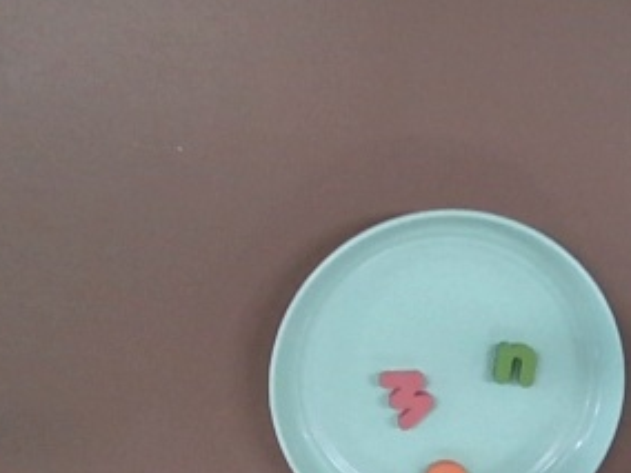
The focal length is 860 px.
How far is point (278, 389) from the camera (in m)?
0.473
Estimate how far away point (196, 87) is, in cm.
45.5
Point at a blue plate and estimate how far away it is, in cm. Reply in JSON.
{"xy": [421, 292], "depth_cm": 48.4}
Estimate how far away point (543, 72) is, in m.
0.464
